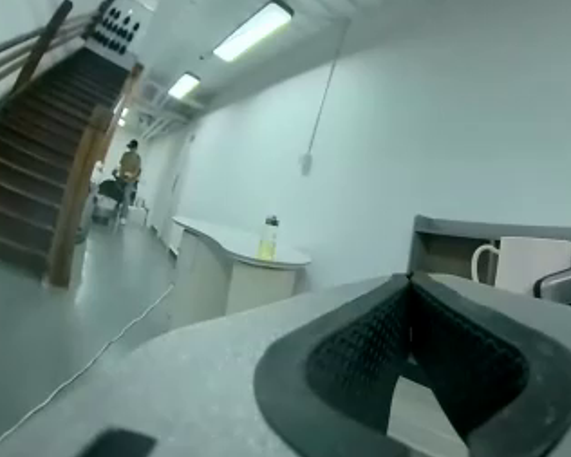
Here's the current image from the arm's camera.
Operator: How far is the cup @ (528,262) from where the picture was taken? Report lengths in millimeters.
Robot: Maybe 219 millimeters.
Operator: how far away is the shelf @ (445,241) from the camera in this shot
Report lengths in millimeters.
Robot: 966 millimeters from the camera.
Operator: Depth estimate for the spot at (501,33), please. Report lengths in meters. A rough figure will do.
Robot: Maybe 0.77 meters.
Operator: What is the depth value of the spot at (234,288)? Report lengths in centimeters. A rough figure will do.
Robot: About 134 centimeters from the camera.
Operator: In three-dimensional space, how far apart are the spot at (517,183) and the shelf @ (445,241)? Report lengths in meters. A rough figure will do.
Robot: Approximately 0.37 meters.
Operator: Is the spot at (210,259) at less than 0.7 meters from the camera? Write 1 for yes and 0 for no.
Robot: 0
